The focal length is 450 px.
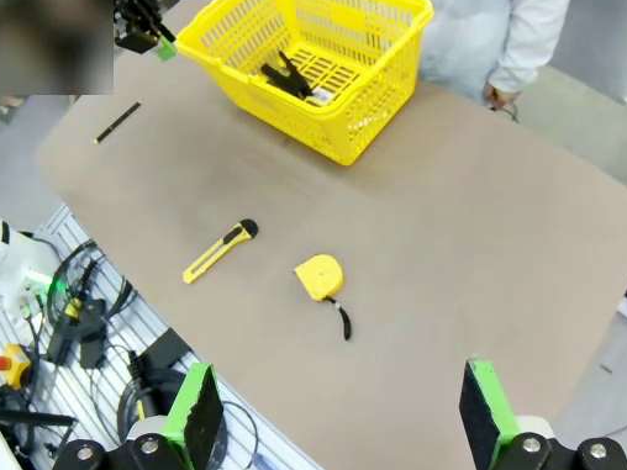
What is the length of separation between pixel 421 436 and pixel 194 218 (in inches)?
19.51

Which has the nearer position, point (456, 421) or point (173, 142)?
point (456, 421)

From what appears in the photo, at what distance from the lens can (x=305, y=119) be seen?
0.60 metres

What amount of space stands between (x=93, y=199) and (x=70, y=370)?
37.8 centimetres

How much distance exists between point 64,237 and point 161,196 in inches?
15.95

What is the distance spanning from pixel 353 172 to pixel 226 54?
12.43 inches

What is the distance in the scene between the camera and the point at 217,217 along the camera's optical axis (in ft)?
2.41

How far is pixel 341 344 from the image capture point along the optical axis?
0.60 metres

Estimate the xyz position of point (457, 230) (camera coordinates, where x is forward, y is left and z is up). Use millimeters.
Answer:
(625, -207, 7)

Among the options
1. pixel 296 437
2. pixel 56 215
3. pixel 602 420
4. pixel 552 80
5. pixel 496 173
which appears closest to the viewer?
pixel 296 437

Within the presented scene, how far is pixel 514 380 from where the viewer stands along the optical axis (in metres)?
0.52

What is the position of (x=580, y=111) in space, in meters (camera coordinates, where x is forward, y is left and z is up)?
(1.703, -1.188, 0.555)

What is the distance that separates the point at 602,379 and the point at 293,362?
1277mm

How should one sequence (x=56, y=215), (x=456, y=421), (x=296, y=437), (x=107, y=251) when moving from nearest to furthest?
1. (x=456, y=421)
2. (x=296, y=437)
3. (x=107, y=251)
4. (x=56, y=215)

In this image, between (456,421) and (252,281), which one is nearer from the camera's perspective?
(456,421)

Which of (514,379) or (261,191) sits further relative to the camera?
(261,191)

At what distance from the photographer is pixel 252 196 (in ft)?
2.41

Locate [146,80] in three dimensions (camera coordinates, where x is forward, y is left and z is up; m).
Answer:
(0.943, 0.387, 0.353)

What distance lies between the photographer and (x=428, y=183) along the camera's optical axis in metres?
0.67

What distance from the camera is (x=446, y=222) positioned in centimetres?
63.3

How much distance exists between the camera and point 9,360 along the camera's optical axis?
32.00 inches

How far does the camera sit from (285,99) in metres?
0.56

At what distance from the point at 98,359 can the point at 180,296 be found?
320 mm
